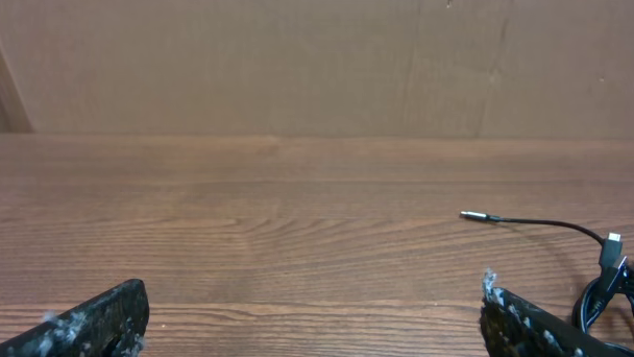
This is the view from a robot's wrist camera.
lens-to-point at x=439, y=116 distance (inches): 23.9
the brown cardboard wall at x=298, y=54 depth from viewpoint (inches): 21.8
the point at x=615, y=47 z-depth (inches): 21.8
distance camera to the point at x=410, y=139 (inches): 23.9
